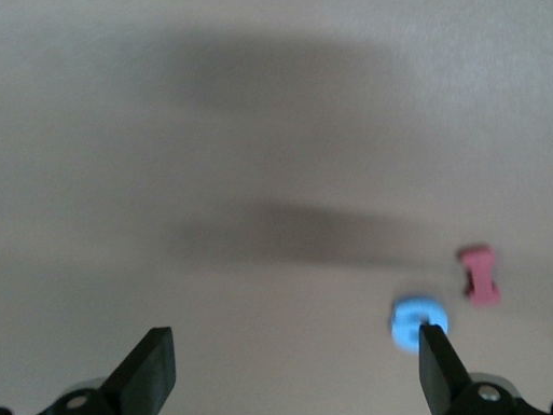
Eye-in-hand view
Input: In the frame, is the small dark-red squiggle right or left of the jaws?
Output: right
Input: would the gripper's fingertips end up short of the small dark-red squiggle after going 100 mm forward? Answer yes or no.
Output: no
